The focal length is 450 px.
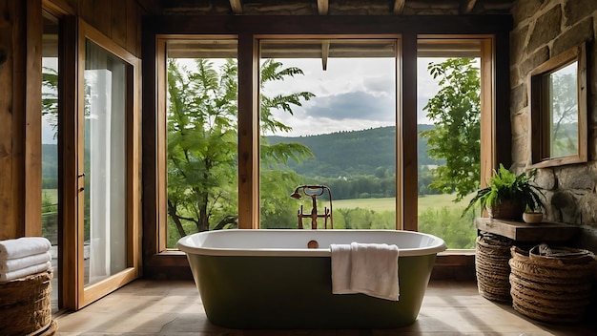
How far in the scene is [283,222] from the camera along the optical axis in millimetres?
3971

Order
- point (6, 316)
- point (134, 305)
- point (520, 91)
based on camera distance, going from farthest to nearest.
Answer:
point (520, 91)
point (134, 305)
point (6, 316)

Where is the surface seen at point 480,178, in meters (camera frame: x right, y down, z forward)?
(1.58, 0.09, 3.92)

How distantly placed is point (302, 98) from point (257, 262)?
1.86 meters

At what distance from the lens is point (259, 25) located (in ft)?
12.8

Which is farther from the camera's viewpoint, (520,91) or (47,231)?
(520,91)

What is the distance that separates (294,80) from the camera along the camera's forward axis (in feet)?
13.1

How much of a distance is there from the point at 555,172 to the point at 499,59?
117cm

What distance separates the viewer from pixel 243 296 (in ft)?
8.47

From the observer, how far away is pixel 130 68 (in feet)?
12.3

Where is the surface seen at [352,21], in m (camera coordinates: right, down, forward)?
(0.46, -1.26, 3.87)

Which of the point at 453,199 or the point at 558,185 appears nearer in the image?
the point at 558,185

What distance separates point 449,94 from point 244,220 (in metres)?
2.08

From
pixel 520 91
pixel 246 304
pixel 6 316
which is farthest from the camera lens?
pixel 520 91

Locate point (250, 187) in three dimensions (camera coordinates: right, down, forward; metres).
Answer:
(-0.41, 0.17, 3.85)

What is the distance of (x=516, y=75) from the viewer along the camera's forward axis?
373 centimetres

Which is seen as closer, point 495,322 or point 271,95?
point 495,322

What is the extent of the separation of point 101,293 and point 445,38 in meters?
3.44

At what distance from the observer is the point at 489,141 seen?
12.7 feet

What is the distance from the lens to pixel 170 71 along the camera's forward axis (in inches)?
159

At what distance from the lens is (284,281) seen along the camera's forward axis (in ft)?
8.34

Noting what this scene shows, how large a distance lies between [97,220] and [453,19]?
3.28m

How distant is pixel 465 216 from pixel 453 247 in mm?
293
